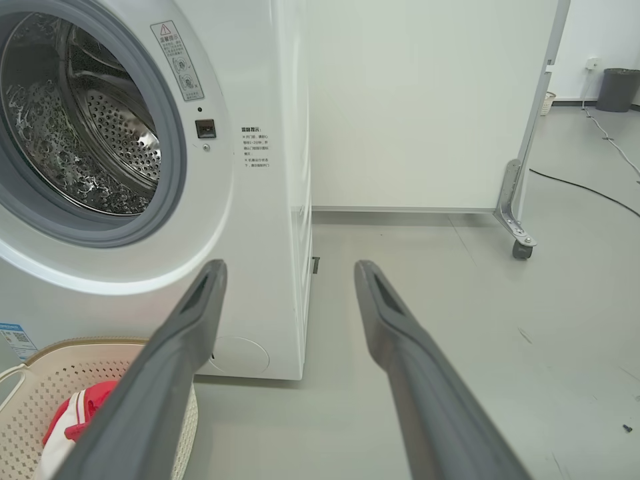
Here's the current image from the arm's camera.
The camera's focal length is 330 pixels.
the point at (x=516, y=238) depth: 0.952 m
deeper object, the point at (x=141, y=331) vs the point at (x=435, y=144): The point at (x=435, y=144)
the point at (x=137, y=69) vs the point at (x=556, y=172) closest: The point at (x=137, y=69)
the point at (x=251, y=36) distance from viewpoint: 0.290 m
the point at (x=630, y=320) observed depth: 0.753 m
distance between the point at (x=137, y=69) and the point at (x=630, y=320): 1.010 m
